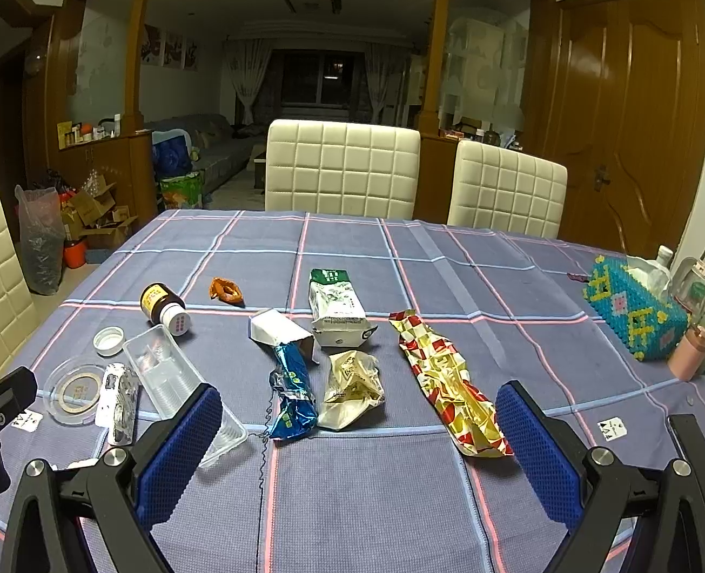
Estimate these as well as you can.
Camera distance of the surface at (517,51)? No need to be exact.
187 cm.
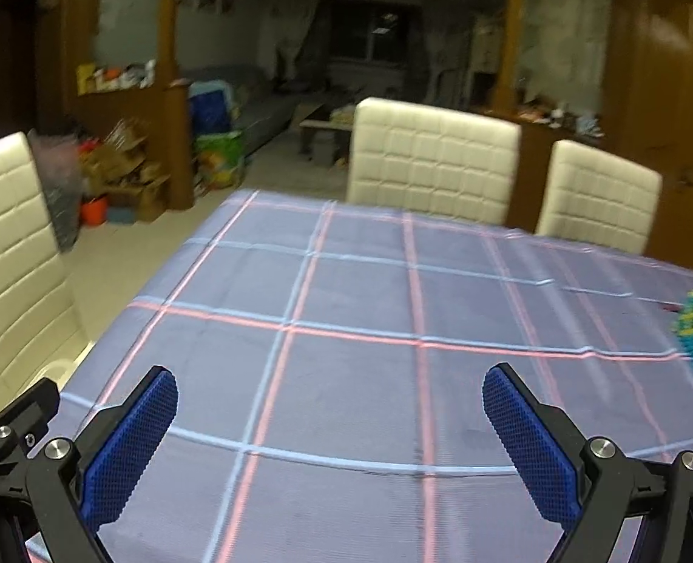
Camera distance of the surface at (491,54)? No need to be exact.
388 cm.
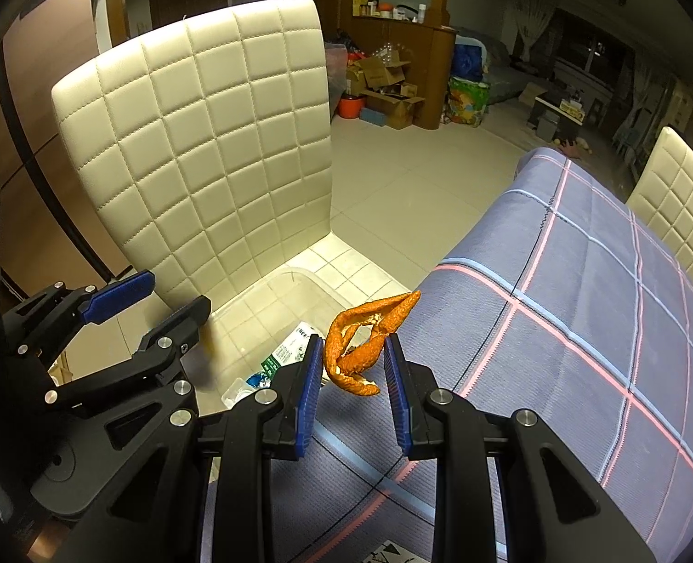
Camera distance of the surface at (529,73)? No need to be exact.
326 cm.
